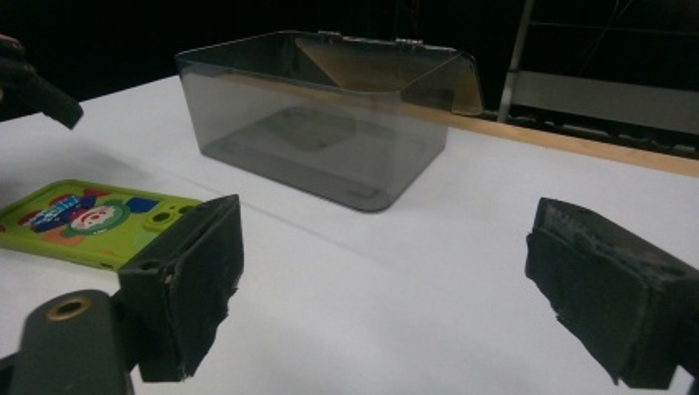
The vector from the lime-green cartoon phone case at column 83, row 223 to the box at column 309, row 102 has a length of 19 cm.
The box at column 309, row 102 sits 26 cm from the camera.
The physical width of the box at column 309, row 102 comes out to 25 cm.
